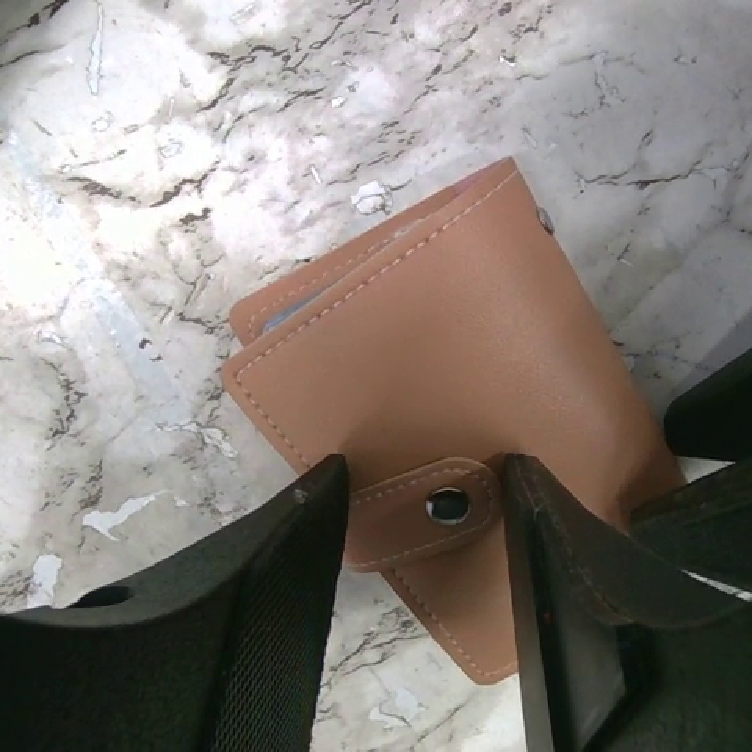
**Is the tan card holder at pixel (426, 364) inside 0.01 m of the manipulator's finger tips?
[A] Yes
[B] No**
B

